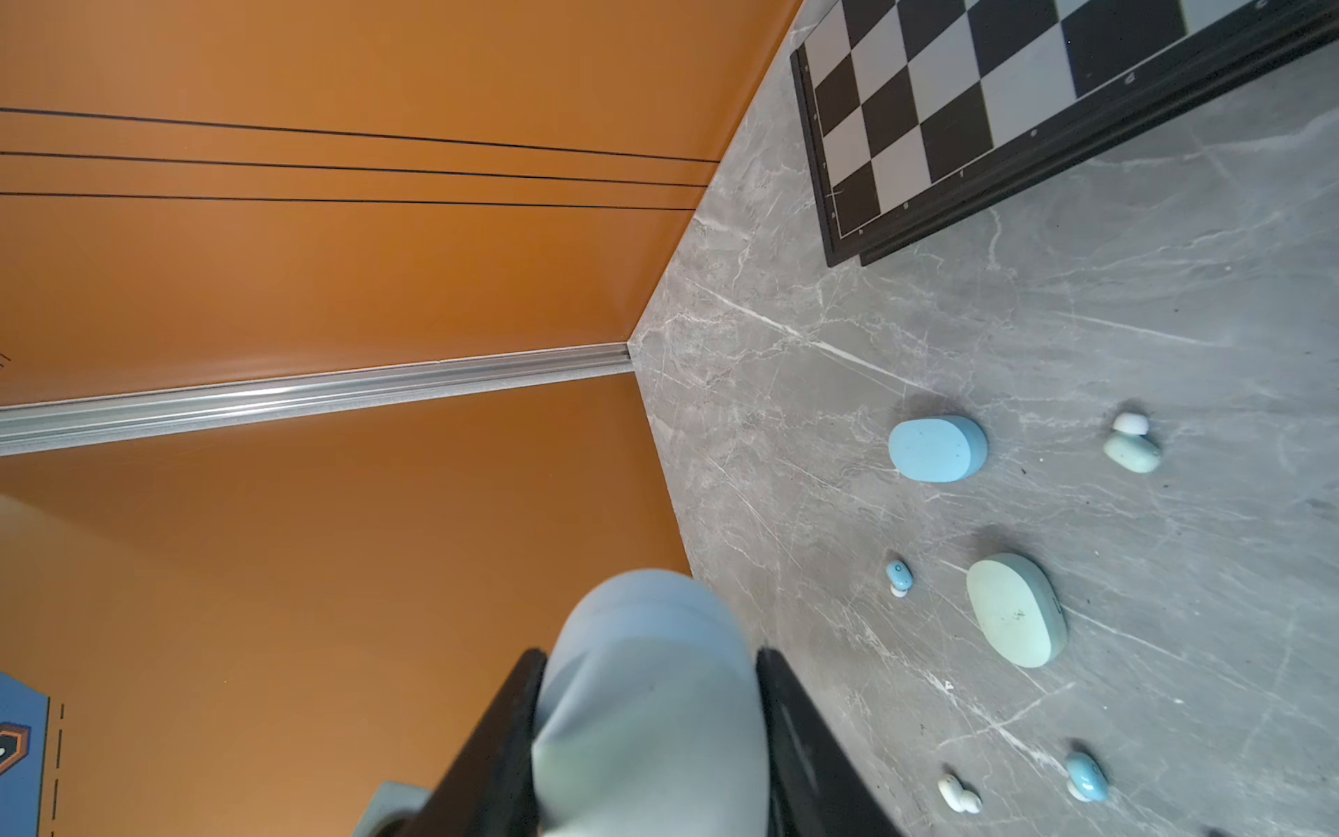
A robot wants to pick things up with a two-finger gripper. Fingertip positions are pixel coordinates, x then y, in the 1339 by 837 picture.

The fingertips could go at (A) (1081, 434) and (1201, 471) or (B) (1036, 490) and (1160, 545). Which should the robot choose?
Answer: A

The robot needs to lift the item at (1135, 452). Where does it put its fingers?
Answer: [[1090, 424], [1200, 457]]

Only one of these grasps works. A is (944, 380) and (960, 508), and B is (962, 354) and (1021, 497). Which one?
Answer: A

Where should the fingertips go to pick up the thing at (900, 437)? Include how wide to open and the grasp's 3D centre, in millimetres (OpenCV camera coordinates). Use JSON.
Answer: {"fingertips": [[935, 399], [955, 491]], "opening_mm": 61, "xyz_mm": [201, 26, 324]}

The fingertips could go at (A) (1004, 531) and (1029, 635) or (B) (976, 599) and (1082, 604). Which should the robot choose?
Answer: B

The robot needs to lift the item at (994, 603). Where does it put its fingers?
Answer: [[969, 539], [1096, 674]]

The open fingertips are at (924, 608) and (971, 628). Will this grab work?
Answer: No

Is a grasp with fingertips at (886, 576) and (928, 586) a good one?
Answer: Yes

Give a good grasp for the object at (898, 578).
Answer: [[882, 571], [933, 589]]

